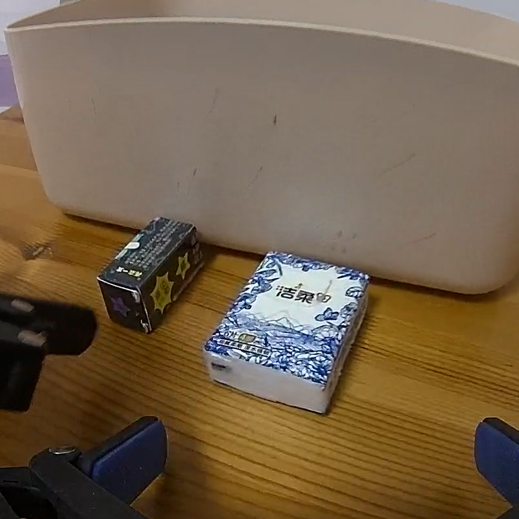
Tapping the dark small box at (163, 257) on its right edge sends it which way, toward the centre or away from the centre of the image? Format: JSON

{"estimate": "away from the centre"}

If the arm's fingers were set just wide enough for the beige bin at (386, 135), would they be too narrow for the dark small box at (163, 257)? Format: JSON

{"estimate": "no"}

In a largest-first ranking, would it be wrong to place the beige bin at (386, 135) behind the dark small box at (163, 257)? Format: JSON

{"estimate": "yes"}

